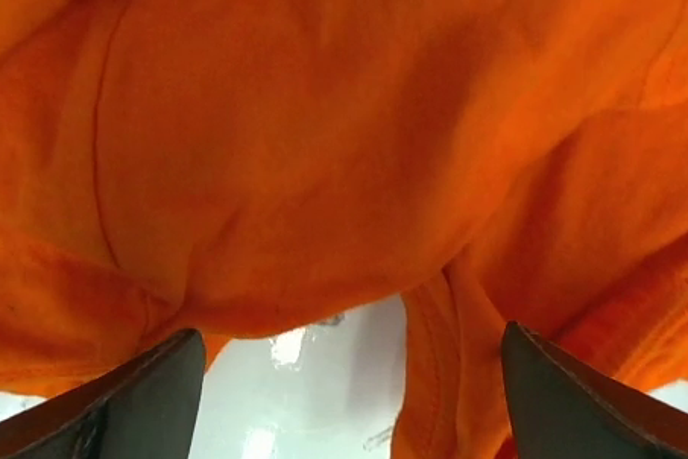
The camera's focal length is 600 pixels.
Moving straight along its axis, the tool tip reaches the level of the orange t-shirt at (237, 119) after 3.1 centimeters.
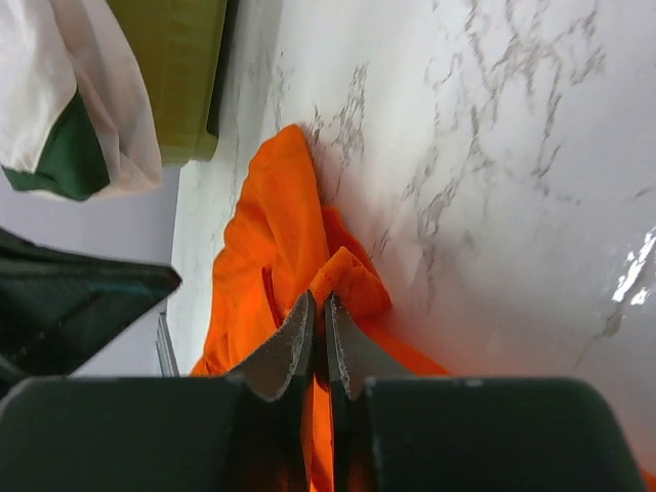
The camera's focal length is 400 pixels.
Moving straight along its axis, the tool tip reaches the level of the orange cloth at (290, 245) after 7.4 centimeters.
